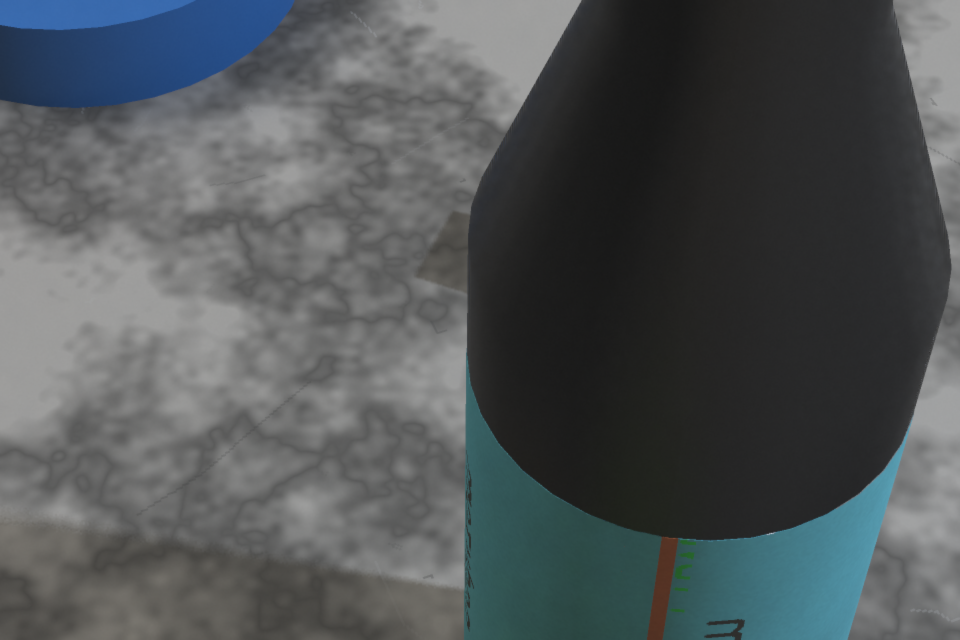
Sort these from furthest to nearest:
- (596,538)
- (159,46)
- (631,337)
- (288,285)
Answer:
(159,46) → (288,285) → (596,538) → (631,337)

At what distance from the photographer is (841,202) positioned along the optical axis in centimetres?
21.1

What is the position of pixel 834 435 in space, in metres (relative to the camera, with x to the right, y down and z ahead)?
(0.042, 0.014, 0.229)

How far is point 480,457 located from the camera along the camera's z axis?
25.9cm

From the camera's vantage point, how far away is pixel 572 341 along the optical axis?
22.3cm

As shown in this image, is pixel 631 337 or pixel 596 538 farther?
pixel 596 538

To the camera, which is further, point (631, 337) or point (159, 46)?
point (159, 46)

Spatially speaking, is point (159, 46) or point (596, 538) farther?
point (159, 46)

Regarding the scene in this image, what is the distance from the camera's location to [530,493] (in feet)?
0.814

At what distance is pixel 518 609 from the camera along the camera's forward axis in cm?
27.1

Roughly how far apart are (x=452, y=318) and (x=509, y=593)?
14.9 cm

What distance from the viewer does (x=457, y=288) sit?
0.420 m

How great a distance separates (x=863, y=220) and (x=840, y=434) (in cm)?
2.9

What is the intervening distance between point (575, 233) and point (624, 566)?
0.051m

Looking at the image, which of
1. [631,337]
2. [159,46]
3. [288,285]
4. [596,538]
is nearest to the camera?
[631,337]

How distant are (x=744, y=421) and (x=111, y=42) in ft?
0.848

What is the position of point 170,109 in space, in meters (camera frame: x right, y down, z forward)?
(-0.073, -0.049, 0.455)

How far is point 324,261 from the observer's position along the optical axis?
0.424 metres

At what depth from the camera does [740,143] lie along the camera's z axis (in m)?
0.205

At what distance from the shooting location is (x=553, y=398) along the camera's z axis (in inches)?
9.06

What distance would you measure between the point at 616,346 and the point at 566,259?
11 millimetres

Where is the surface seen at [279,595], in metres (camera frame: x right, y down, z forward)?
(-0.038, 0.052, 0.369)

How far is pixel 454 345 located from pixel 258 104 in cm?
8.7
